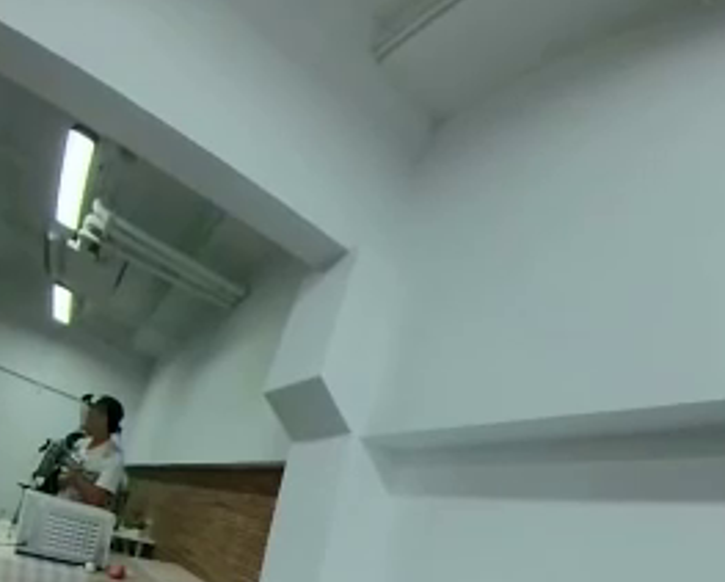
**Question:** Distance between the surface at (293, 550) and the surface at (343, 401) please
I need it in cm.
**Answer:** About 52.9 cm.

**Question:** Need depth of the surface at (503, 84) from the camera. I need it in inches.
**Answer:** About 77.2 in.

